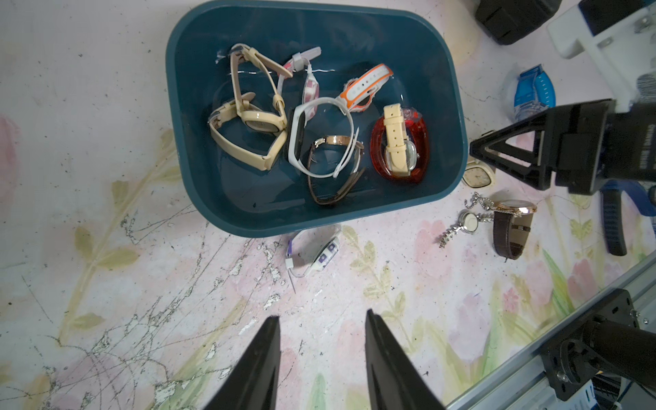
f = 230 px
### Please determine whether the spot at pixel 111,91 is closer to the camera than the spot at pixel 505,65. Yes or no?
Yes.

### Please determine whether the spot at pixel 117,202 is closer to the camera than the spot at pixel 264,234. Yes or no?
No.

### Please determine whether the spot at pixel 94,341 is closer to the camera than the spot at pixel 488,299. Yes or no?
Yes.

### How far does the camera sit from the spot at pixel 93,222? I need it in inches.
7.5 inches.

